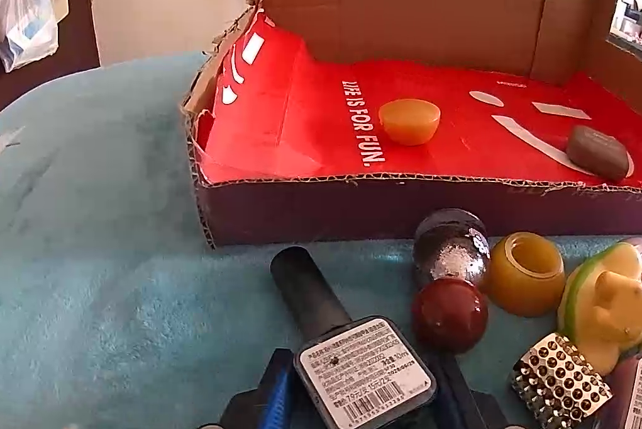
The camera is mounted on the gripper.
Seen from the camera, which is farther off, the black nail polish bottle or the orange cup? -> the orange cup
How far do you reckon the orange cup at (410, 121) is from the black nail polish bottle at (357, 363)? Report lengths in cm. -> It comes to 15.7 centimeters.
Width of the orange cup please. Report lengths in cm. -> My estimate is 3.5 centimeters.
